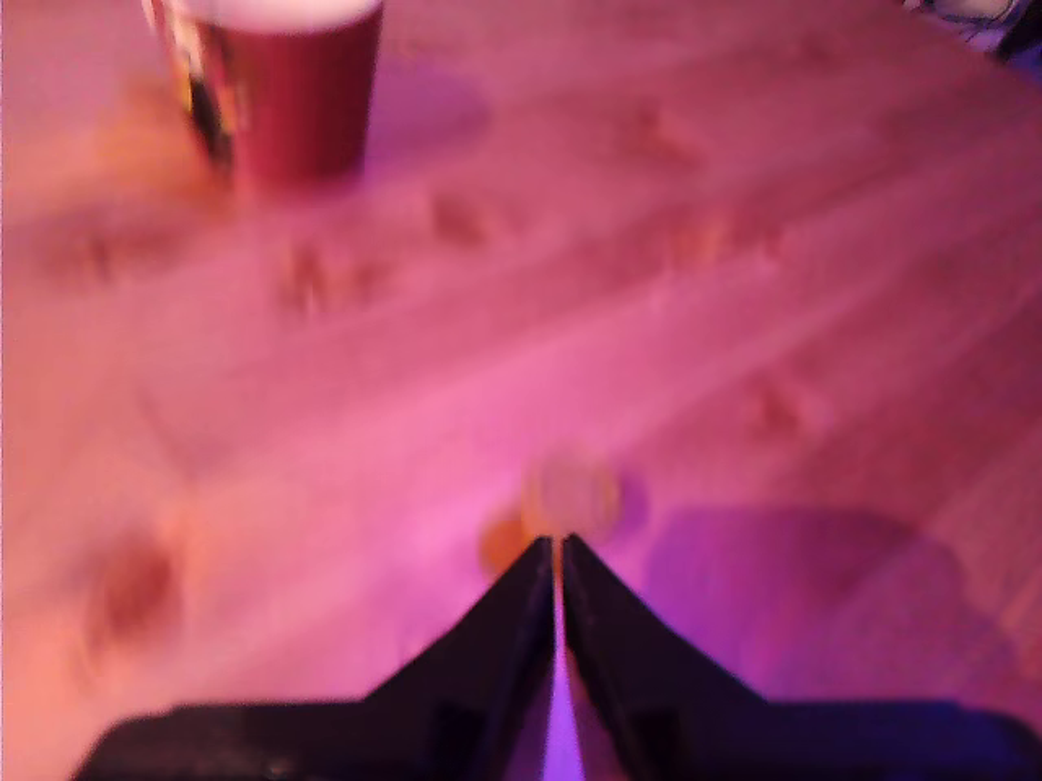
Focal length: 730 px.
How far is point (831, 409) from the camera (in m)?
0.292
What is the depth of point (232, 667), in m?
0.190
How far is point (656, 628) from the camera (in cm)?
9.2
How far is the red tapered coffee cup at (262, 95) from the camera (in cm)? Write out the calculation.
True span ≈ 6.6 cm
Opposite edges: (181, 95), (370, 95)
Span in the image = 370 - 181 = 189 px
Distance from the camera = focal length × true span / span in the image = 730 × 6.6 / 189 = 25.5 cm
